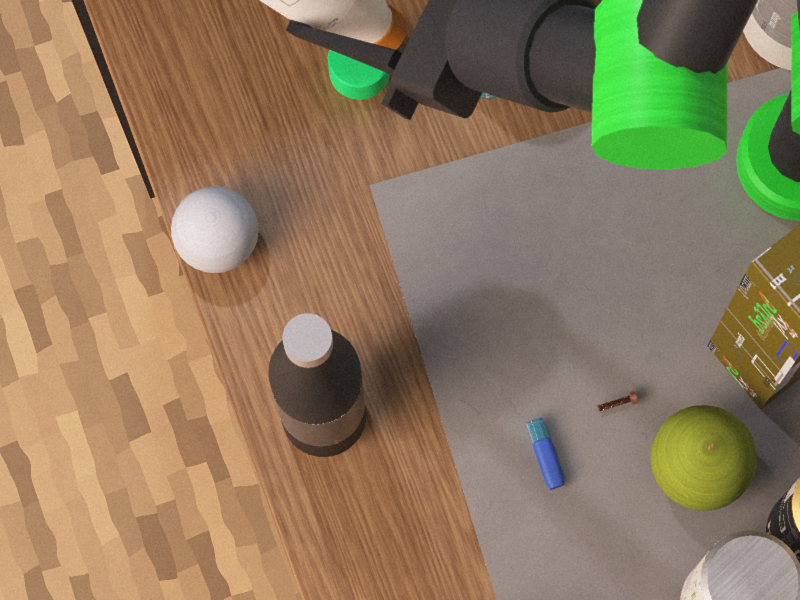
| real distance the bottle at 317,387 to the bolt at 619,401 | 26 centimetres |
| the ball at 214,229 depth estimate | 154 centimetres |
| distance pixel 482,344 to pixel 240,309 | 18 centimetres |
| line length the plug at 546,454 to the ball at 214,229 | 28 centimetres |
